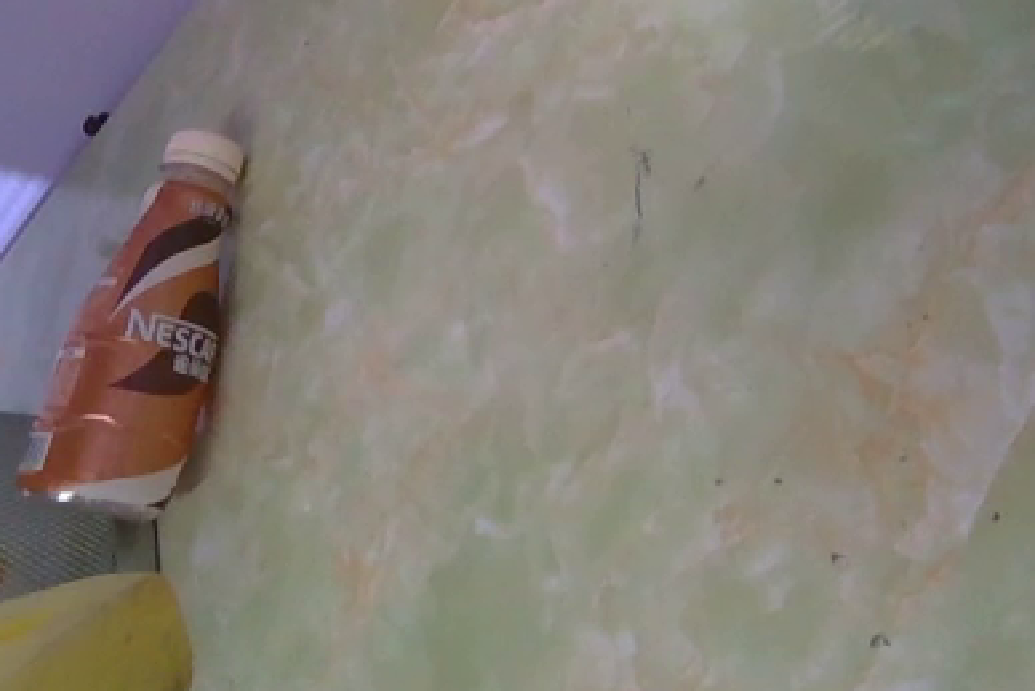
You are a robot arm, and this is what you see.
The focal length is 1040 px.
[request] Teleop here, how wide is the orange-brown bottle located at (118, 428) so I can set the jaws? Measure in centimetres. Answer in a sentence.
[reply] The real width of the orange-brown bottle located at (118, 428) is roughly 5.4 cm.
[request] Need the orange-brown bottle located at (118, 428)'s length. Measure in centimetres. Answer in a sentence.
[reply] The span of the orange-brown bottle located at (118, 428) along its longest direction is 16.4 cm.
